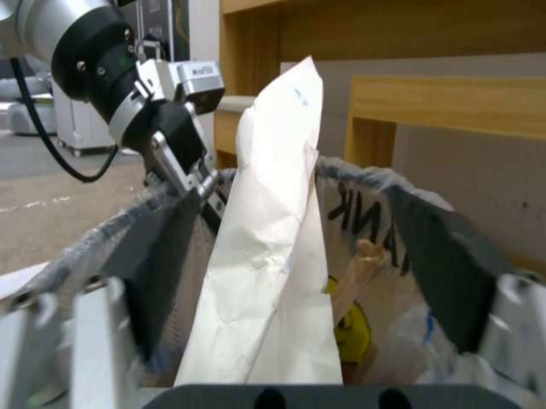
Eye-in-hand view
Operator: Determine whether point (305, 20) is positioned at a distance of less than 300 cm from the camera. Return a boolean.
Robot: true
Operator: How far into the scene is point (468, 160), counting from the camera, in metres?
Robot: Its depth is about 1.020 m.
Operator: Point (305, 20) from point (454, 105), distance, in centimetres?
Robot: Roughly 89.0 cm in a straight line.
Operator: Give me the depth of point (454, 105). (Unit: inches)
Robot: About 25.5 in from the camera.
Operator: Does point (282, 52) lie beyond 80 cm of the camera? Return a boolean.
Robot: true
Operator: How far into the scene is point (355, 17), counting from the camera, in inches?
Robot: It's about 44.8 in away.
